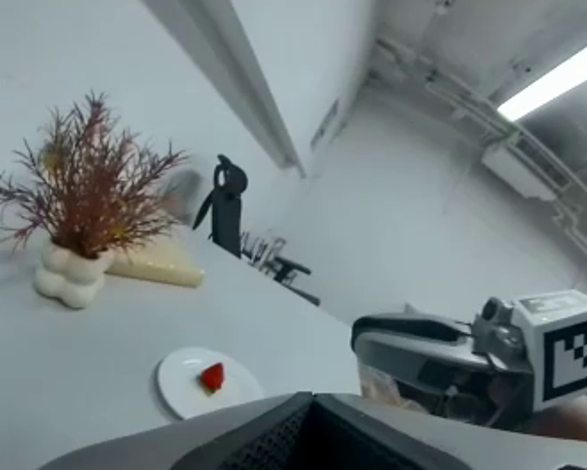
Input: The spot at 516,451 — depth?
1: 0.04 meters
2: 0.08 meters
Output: 1
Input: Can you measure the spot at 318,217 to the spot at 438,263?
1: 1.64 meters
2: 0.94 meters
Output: 1
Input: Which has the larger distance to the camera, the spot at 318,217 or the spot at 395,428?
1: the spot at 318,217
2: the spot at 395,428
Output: 1
